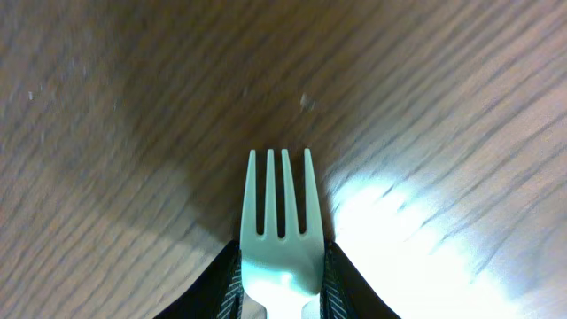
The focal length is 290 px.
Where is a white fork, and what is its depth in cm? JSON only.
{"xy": [282, 260], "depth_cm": 8.5}
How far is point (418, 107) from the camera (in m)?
0.076
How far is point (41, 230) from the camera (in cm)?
9.5
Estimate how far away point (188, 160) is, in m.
0.084
